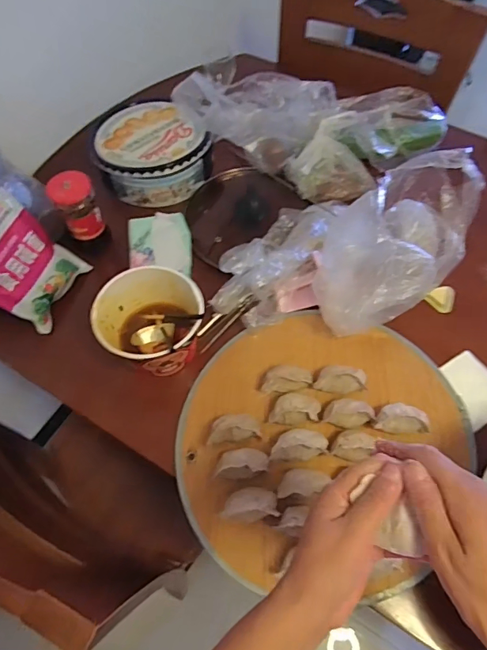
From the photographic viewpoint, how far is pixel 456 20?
85.6 cm

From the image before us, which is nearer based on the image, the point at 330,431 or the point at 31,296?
the point at 330,431

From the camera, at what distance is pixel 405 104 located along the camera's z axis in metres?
0.848

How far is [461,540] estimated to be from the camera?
27.4cm

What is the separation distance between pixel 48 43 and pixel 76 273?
1.820 feet

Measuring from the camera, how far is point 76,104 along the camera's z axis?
1.032m

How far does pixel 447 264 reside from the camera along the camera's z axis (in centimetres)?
70.4

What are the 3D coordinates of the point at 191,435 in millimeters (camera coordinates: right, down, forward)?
(-73, 156, 631)

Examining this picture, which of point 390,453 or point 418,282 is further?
point 418,282

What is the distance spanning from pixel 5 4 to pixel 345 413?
3.165ft

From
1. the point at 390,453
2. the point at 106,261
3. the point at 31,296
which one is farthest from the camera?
the point at 106,261

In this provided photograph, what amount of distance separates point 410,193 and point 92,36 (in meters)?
0.812

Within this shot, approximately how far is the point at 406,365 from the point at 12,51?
936mm

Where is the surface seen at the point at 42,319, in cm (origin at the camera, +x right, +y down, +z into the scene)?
(-31.3, -0.8, 70.2)

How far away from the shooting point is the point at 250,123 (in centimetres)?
76.4

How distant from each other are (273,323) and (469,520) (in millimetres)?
450

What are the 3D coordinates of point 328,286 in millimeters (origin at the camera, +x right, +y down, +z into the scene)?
(124, -56, 650)

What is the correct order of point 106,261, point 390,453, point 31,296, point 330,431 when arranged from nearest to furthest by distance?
point 390,453
point 330,431
point 31,296
point 106,261

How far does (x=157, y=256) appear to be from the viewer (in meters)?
0.700

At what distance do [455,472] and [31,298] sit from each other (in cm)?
63.0

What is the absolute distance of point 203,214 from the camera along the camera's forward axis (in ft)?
2.861

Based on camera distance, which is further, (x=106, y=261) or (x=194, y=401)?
(x=106, y=261)

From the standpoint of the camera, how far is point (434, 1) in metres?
0.851
